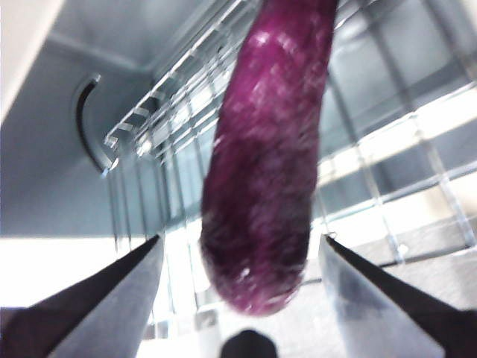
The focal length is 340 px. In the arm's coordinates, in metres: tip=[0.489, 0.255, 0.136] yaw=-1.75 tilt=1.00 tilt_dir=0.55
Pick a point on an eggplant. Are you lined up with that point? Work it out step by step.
Eggplant: pixel (271, 160)
Spot straight below the gripper: (247, 258)
Offset right in the picture: about 0.021 m
Offset up in the picture: about 0.030 m
Picture right, in the arm's axes = (cos(yaw), sin(yaw)) = (cos(-1.75), sin(-1.75)) = (-0.178, -0.984)
Picture up, in the arm's axes = (-sin(yaw), cos(yaw)) = (0.984, -0.178)
Move = offset right * picture right + offset up * picture up = 0.021 * (-0.178, -0.984) + 0.030 * (0.984, -0.178) = (0.026, -0.026) m
Goal = tip + move = (0.489, 0.255) + (0.026, -0.026) = (0.515, 0.229) m
Length of the move = sqrt(0.026^2 + (-0.026)^2) = 0.037 m
Lined up (within 0.02 m)? 0.037 >= 0.02, so no
